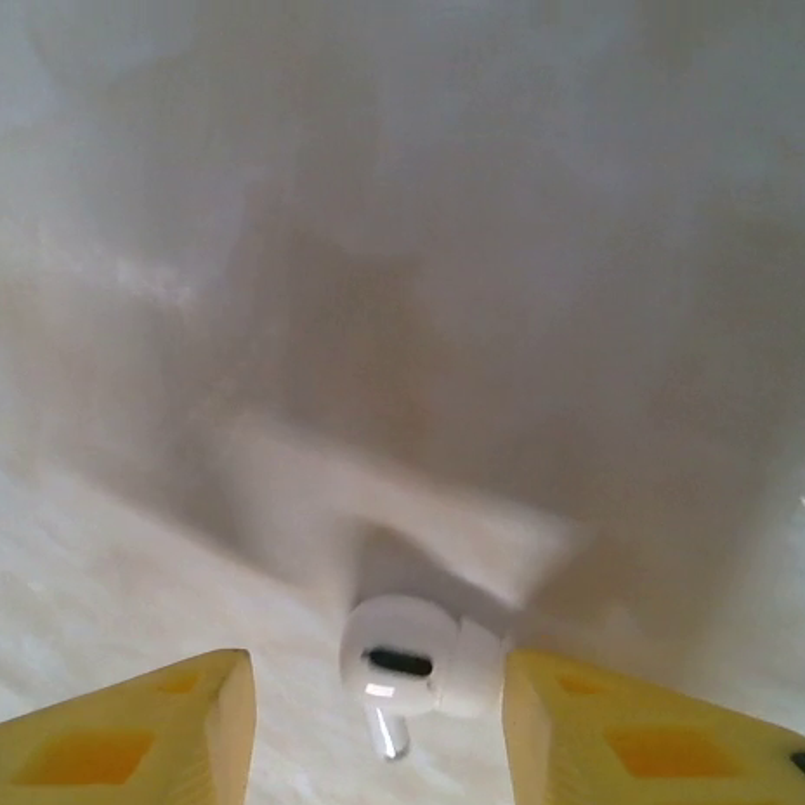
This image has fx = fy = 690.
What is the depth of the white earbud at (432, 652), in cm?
9.6
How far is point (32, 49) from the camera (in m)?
0.07
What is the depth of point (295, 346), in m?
0.08
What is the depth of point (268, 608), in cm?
10.9
